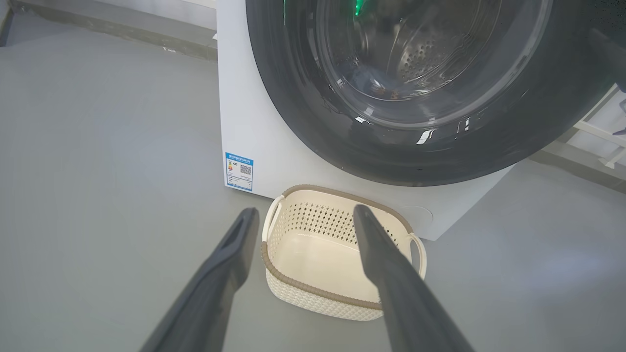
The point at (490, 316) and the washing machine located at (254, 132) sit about 658mm from each other.
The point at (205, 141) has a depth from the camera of 729mm.
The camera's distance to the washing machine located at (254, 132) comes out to 478mm.
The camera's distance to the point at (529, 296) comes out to 584mm.
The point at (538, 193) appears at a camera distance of 967mm.
